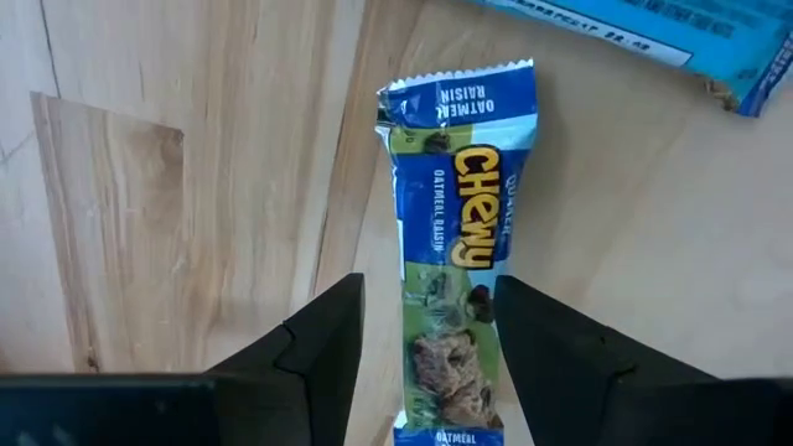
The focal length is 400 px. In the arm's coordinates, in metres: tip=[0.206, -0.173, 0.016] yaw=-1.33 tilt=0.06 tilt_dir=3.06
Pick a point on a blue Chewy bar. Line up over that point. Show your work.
Blue Chewy bar: pixel (452, 253)
Where the gripper would land: (435, 287)
Gap right in the image ≈ 0.004 m
Gap up in the image ≈ 0.011 m
Image right, in the arm's axes = (cos(yaw), sin(yaw)) = (cos(-1.33), sin(-1.33)) = (0.238, -0.971)
Image up, in the arm's axes = (-sin(yaw), cos(yaw)) = (0.971, 0.238)
Move = gap right × image right + gap up × image up = 0.004 × (0.238, -0.971) + 0.011 × (0.971, 0.238) = (0.012, -0.001) m
Target = tip + move = (0.206, -0.173) + (0.012, -0.001) = (0.218, -0.174) m
Length of the move = √(0.012² + (-0.001)²) = 0.012 m
Lined up to begin with (within 0.02 m)? 0.012 < 0.02, so yes
